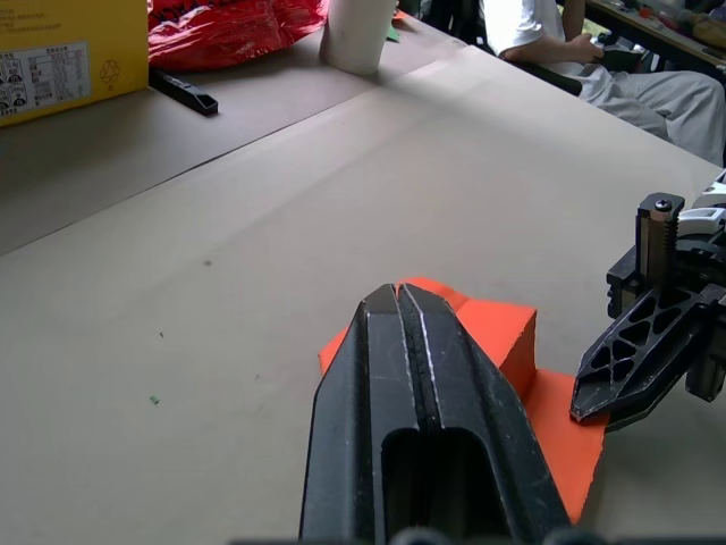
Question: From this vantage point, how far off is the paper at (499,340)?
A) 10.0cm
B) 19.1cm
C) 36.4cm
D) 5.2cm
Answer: B

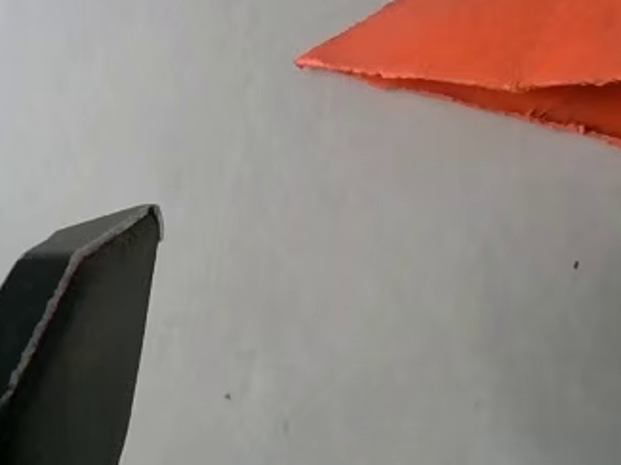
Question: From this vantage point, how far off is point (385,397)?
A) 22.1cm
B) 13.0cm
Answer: B

